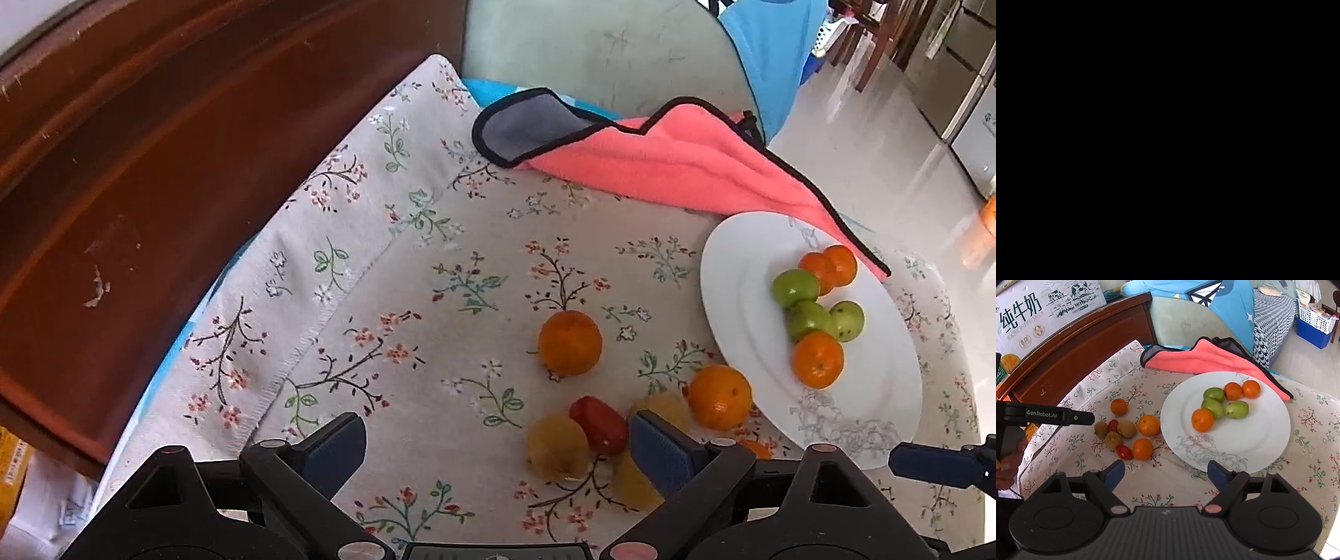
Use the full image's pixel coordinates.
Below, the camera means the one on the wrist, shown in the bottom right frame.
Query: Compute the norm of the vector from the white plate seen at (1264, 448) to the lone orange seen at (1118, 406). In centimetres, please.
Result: It's about 24.2 cm.
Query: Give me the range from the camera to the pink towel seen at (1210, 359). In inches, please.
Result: Maybe 11.9 in.
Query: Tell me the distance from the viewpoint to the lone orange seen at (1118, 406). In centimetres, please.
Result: Around 27.5 cm.
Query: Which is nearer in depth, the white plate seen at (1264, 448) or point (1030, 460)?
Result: The nearer one is the white plate seen at (1264, 448).
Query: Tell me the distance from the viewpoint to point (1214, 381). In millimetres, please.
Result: Its depth is about 281 mm.
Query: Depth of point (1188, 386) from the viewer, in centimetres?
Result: Close to 28.3 cm.
